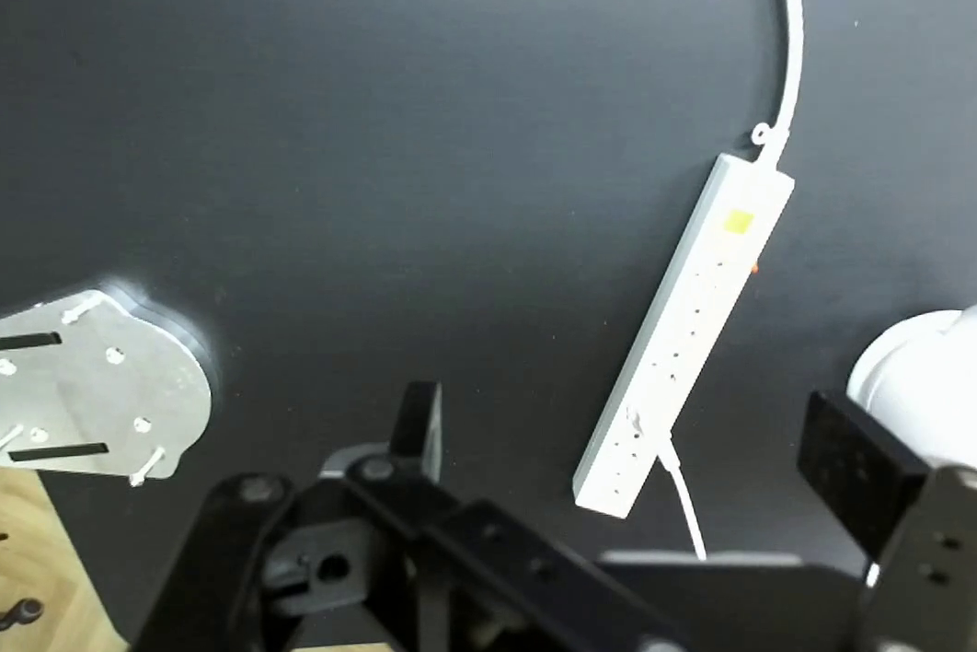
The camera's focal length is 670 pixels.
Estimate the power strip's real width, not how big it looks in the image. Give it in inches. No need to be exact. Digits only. 2
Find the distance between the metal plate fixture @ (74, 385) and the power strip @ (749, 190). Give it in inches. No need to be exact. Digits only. 23
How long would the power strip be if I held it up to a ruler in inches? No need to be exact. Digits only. 13
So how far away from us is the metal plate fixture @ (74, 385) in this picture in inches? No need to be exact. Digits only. 24
